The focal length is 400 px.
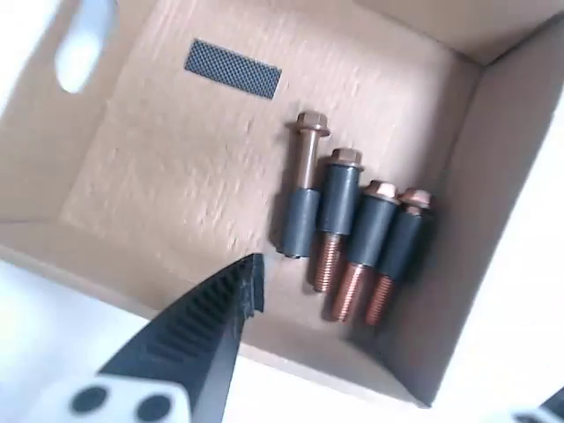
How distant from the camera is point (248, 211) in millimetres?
210

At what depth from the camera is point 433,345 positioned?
0.161m

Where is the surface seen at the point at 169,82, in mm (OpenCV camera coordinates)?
(-63, -68, 209)

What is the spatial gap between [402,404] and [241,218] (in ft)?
0.374

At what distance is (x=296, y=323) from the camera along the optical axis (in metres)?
0.204

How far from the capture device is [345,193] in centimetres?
19.8

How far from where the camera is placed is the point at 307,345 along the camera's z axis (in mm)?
171

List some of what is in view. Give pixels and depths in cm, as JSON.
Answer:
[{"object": "box", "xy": [142, 175], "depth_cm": 20.6}]

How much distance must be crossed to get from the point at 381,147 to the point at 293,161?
0.161ft

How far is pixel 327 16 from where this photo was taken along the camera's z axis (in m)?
0.216

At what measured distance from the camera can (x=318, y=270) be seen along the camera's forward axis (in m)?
0.203

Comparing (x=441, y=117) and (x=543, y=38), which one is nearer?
(x=543, y=38)

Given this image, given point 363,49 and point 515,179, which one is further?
point 363,49

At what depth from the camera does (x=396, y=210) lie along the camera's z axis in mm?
202

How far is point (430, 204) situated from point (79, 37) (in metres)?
0.201

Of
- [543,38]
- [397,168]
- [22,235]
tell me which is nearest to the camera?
[22,235]

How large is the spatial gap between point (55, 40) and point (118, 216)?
84 mm

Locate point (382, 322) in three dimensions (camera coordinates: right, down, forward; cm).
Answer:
(4.8, 5.7, 20.4)
